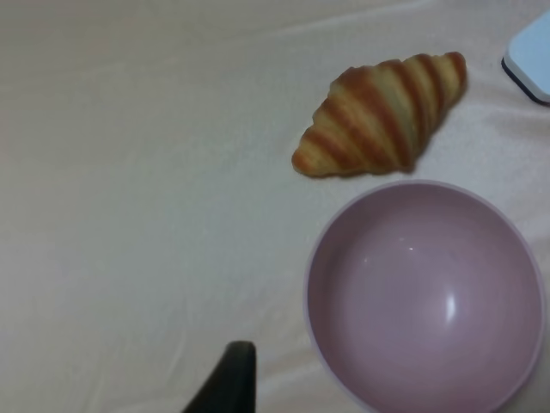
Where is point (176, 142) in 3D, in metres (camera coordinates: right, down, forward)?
(-0.082, -0.054, 0.413)

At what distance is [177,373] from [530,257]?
0.246 metres

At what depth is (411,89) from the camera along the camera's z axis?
37.5cm

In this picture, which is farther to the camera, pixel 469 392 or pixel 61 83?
pixel 61 83

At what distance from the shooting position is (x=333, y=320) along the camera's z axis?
0.352 metres

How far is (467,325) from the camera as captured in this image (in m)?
0.352

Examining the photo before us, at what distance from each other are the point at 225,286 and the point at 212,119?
0.436 ft

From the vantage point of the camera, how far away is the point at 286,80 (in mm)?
421

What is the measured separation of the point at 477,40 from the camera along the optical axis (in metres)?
0.423

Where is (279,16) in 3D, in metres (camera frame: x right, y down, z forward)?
(0.000, -0.160, 0.432)

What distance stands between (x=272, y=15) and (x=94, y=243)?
0.232 m

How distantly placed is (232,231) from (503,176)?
206mm

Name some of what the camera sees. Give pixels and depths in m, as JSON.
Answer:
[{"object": "croissant", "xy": [382, 114], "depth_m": 0.365}, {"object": "empty bowl", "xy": [425, 297], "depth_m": 0.366}]

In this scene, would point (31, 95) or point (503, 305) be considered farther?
point (31, 95)

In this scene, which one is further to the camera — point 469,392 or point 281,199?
point 281,199

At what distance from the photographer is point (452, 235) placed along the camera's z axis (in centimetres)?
35.8

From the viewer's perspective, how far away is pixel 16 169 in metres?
0.411

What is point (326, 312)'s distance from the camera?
1.130 ft
